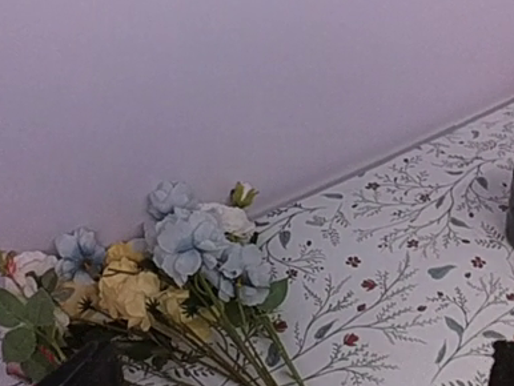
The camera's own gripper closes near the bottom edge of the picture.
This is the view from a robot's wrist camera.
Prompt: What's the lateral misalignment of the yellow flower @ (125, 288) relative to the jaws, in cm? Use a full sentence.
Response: The side offset from the fingertips to the yellow flower @ (125, 288) works out to 17.7 cm to the left.

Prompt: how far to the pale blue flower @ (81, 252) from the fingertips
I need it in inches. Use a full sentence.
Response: The distance from the fingertips to the pale blue flower @ (81, 252) is 17.7 in.

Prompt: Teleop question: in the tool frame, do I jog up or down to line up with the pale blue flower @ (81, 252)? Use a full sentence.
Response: In the tool frame, the vertical direction toward the pale blue flower @ (81, 252) is down.

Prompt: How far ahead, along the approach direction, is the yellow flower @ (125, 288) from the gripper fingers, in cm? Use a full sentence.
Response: The fingertips would come level with the yellow flower @ (125, 288) after a forward move of 25.1 cm.

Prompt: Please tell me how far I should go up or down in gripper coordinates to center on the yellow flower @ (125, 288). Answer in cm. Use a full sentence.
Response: The up/down move of the end effector in its own frame that lines it up with the yellow flower @ (125, 288) is 22.4 cm down.

